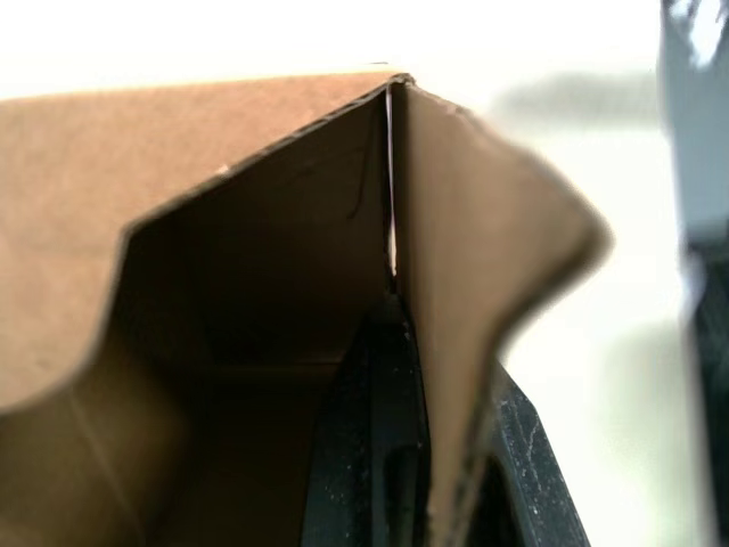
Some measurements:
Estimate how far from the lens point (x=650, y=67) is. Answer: 11.7 in
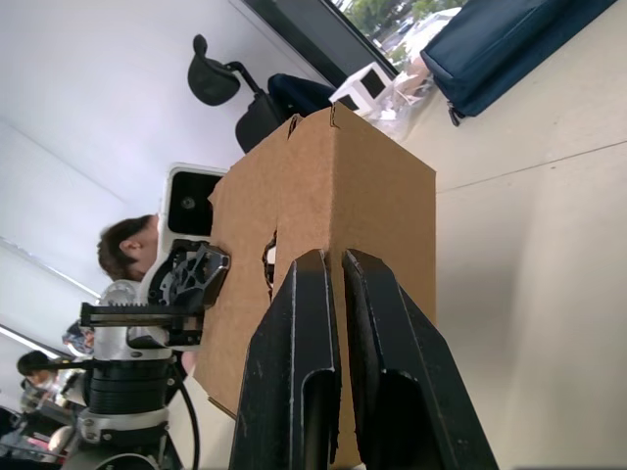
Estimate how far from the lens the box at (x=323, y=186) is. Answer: 4.4 in
